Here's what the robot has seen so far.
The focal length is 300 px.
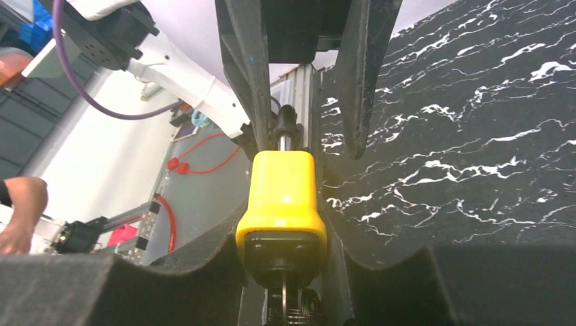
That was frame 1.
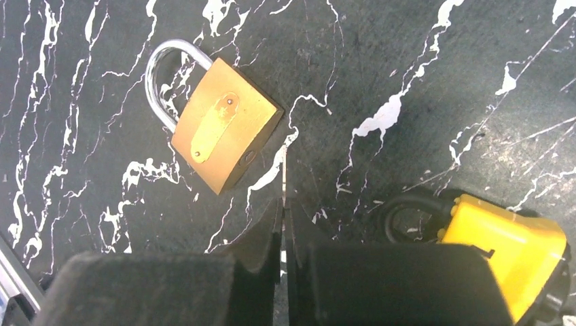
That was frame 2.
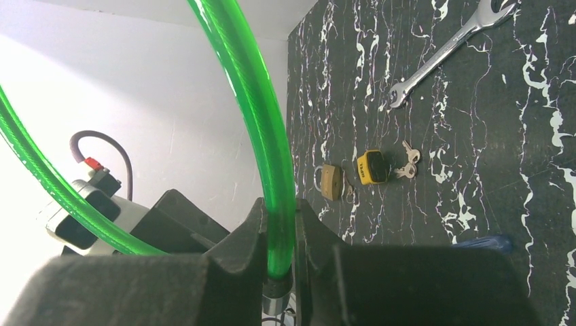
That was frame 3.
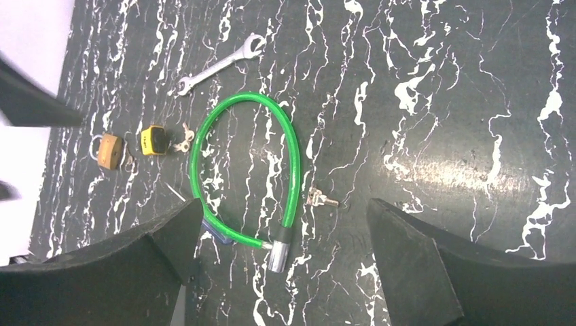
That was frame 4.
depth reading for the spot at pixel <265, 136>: 416mm
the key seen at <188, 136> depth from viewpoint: 491mm
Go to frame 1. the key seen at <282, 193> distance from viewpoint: 94mm
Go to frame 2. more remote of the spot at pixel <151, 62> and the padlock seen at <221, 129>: the spot at pixel <151, 62>
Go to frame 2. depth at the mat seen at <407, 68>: 140mm
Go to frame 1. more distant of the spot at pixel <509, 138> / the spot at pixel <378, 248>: the spot at pixel <509, 138>
